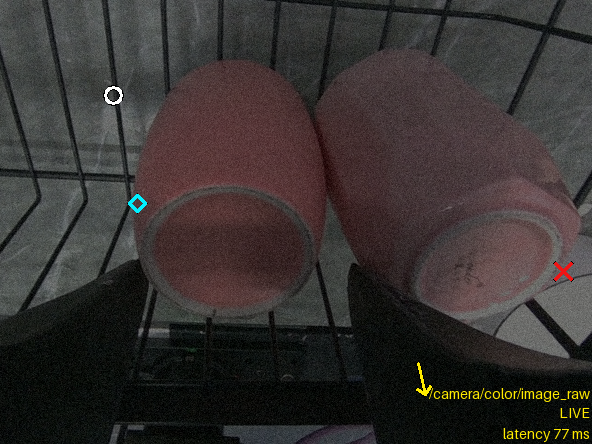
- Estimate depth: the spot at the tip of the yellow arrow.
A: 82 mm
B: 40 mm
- A
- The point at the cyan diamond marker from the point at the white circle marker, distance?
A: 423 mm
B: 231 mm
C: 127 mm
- C
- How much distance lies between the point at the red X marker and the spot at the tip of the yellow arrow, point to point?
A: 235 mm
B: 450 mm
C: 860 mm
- A
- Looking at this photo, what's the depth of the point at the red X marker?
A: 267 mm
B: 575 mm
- A
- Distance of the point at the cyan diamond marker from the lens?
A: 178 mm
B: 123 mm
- B
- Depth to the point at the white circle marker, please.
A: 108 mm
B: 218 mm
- B
